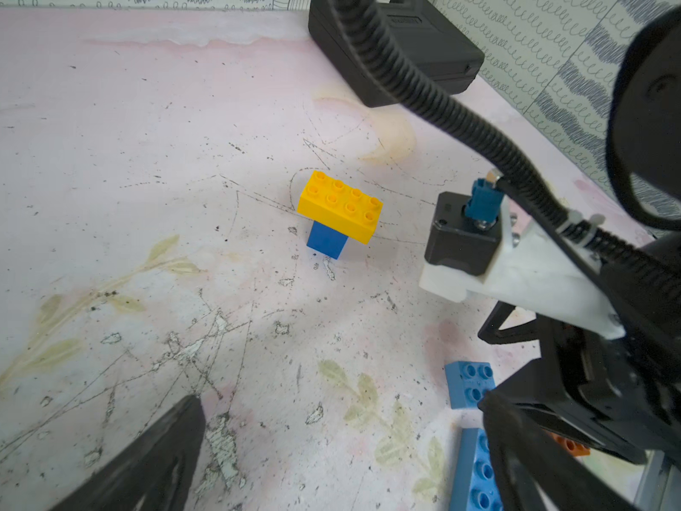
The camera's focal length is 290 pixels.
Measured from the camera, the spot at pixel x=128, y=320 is 7.9 inches away.
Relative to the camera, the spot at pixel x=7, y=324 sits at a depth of 7.2 inches.
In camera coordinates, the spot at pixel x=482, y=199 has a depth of 5.1 inches.
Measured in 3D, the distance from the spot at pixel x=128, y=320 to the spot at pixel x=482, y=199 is 9.2 inches.
